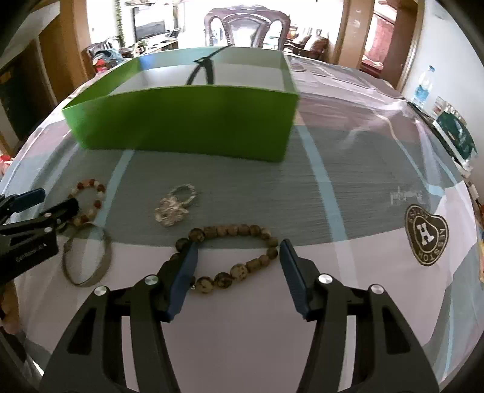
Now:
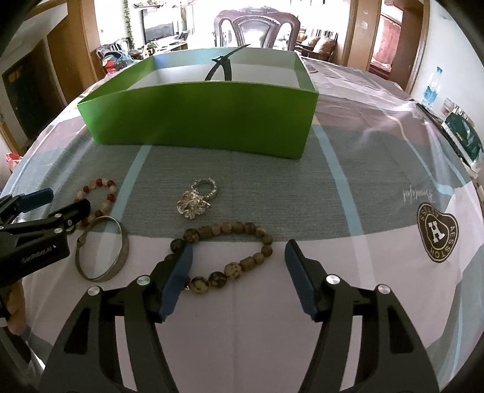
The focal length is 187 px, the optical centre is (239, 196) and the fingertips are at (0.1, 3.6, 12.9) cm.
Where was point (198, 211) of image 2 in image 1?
[176, 218]
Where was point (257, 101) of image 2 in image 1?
[239, 104]
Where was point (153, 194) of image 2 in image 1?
[134, 201]
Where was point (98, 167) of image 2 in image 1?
[83, 173]
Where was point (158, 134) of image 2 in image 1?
[141, 138]
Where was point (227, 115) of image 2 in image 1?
[206, 120]
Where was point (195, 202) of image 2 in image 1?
[173, 209]
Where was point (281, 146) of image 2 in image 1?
[261, 149]
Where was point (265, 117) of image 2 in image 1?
[244, 121]
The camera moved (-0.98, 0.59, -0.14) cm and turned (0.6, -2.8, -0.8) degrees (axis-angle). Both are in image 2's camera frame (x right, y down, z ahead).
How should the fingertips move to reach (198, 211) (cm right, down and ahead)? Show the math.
Same point in image 1: (176, 218)
Lens distortion: too large to triangulate
Estimated depth ≈ 13.8 cm
Right of the camera = (x - centre x) × depth / focal length = (198 - 239) × 13.8 / 187 = -3.0 cm
Down from the camera = (y - centre y) × depth / focal length = (211 - 196) × 13.8 / 187 = 1.1 cm
From the fingertips = (right, down, depth) - fingertips = (-3.0, 1.1, 13.8) - (0.1, 3.6, 12.9) = (-3.1, -2.5, 0.9) cm
Would the fingertips close on that exact spot? no
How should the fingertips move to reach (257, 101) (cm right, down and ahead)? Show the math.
Same point in image 1: (239, 104)
Lens distortion: too large to triangulate
Estimated depth ≈ 13.3 cm
Right of the camera ≈ 1.4 cm
Down from the camera ≈ -7.5 cm
From the fingertips = (right, down, depth) - fingertips = (1.4, -7.5, 13.3) - (0.1, 3.6, 12.9) = (1.3, -11.1, 0.4) cm
Would the fingertips close on that exact spot? no
